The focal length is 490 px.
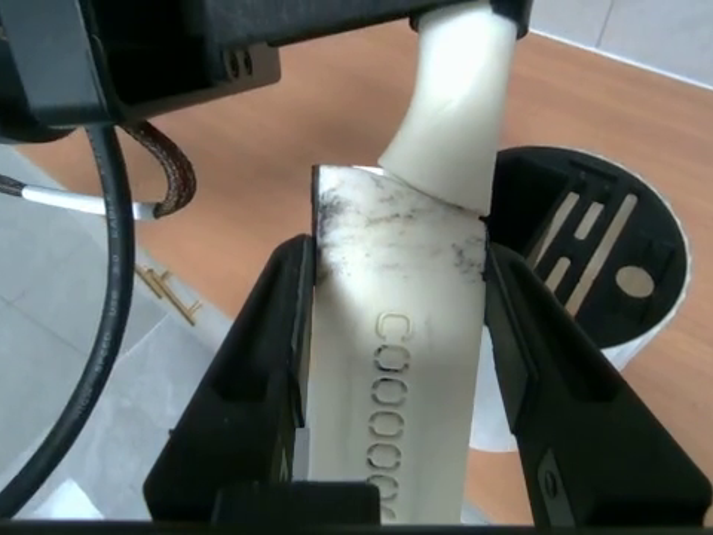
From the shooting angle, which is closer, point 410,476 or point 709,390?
point 410,476

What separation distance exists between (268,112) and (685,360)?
589 mm

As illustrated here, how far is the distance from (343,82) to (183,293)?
38.5cm

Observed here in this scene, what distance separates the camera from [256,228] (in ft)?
1.86

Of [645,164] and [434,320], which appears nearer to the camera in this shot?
[434,320]

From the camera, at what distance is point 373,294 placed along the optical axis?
0.416ft

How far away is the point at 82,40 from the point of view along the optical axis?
0.11 metres

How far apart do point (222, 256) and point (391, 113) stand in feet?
0.97

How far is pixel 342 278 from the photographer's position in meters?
0.13

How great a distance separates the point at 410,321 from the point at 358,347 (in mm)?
15

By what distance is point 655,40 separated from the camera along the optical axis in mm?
576

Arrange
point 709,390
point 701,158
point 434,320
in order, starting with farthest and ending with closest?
point 701,158, point 709,390, point 434,320

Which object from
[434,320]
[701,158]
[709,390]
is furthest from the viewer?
[701,158]

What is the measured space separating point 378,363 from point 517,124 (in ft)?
1.86

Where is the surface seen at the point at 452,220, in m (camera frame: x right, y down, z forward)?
(0.025, -0.012, 0.127)

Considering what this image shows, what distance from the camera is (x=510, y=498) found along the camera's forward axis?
0.36 meters

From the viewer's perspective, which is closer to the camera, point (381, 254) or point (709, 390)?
point (381, 254)

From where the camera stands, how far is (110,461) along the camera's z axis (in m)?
1.15

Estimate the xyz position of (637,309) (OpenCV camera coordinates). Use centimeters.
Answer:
(14.1, 2.1, 24.0)

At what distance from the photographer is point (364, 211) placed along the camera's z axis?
0.13 meters

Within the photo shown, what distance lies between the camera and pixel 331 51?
74.8cm

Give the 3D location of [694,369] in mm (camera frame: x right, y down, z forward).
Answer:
(298, 90, 420)

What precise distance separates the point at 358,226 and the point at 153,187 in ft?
1.80
